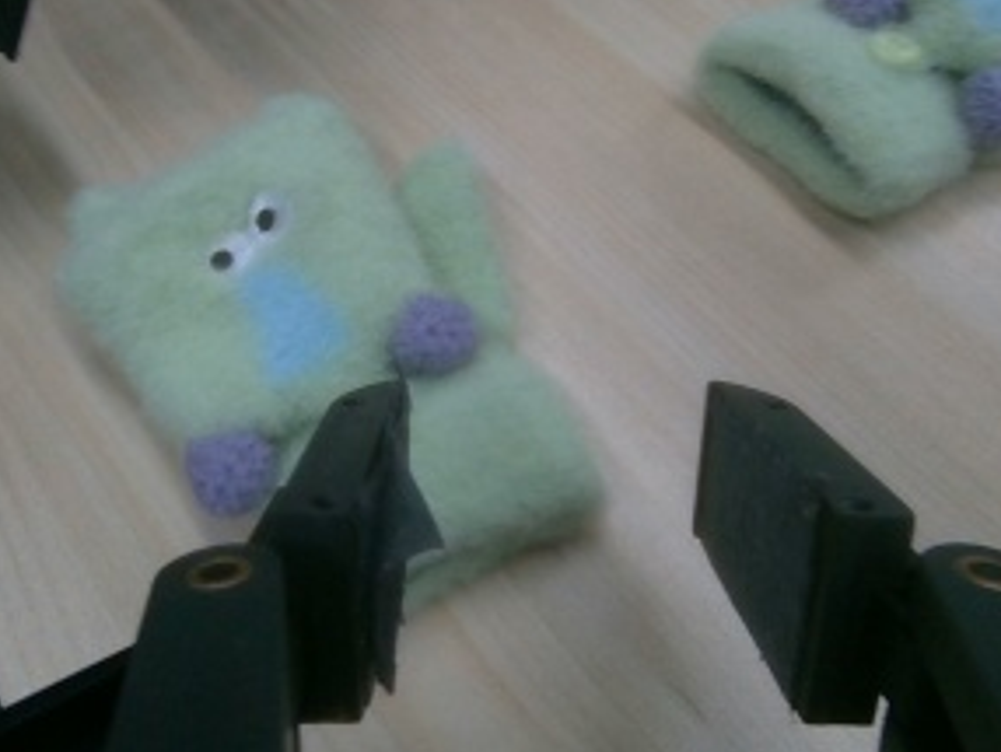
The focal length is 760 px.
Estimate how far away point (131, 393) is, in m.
0.16
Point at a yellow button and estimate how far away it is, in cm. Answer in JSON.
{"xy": [897, 47], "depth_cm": 16.7}
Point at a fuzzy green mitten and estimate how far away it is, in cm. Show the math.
Location: (278, 281)
Edges: (173, 436), (501, 278)
Apparent size = √((501 - 173)² + (436 - 278)²) = 364 px
Physical size ≈ 7.2 cm
Depth = focal length · physical size / apparent size = 760 · 7.2 / 364 = 15.0 cm
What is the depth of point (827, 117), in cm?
15.9
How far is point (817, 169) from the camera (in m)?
0.17
